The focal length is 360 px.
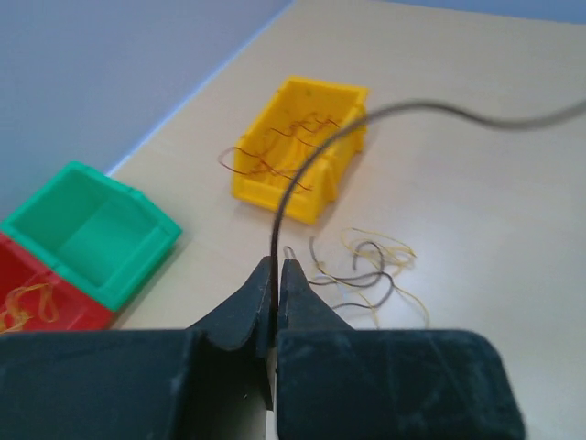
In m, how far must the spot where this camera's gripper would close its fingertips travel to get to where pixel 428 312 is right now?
0.261

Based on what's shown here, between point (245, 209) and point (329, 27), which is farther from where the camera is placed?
point (329, 27)

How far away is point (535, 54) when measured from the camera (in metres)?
0.537

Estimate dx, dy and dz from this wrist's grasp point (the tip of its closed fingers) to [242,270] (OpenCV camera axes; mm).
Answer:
(-57, 38, 275)

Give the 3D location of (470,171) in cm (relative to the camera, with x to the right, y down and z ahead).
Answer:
(21.6, -6.6, 44.2)

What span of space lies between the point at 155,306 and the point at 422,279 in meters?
0.304

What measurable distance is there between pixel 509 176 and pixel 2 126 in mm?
616

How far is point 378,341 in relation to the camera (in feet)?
0.109

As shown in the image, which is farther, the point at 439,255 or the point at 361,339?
the point at 439,255

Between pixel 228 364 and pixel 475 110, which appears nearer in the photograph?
pixel 228 364

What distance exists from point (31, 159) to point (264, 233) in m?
0.328

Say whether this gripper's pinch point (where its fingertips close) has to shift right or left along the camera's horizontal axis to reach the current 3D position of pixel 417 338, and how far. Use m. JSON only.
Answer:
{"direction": "right", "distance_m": 0.017}

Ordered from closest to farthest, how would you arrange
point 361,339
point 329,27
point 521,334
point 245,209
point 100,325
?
point 361,339 → point 521,334 → point 100,325 → point 245,209 → point 329,27

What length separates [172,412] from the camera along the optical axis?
1.25 inches

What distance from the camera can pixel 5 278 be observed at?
1.452 feet

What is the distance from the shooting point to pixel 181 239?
18.34 inches

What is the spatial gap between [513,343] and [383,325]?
118mm

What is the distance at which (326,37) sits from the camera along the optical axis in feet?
2.183

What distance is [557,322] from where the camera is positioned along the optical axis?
1.089 feet

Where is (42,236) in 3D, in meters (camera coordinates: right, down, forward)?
(-0.331, 0.014, 0.463)

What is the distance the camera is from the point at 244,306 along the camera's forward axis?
9.2 centimetres

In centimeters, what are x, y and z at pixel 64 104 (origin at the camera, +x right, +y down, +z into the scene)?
(-31.1, -16.3, 47.7)

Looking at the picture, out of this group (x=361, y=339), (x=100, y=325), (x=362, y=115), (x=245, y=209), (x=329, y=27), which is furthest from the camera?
(x=329, y=27)

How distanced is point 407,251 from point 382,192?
0.087m

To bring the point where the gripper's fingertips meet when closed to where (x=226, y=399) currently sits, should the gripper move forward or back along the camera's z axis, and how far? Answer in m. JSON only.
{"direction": "back", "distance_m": 0.097}

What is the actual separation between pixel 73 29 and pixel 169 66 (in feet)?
0.511

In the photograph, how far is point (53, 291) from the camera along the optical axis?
0.450 m
